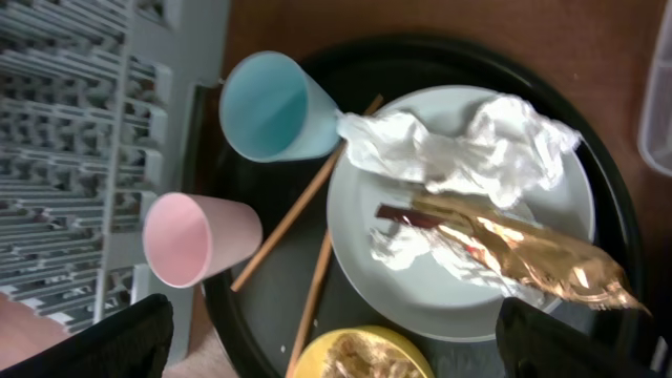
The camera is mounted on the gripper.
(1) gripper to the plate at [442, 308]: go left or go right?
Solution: For the plate at [442, 308], it's right.
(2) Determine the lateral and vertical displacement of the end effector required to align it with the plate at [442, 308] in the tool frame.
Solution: It's 8.6 cm right and 12.7 cm down.
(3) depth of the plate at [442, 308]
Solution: It's roughly 26.9 cm from the lens.
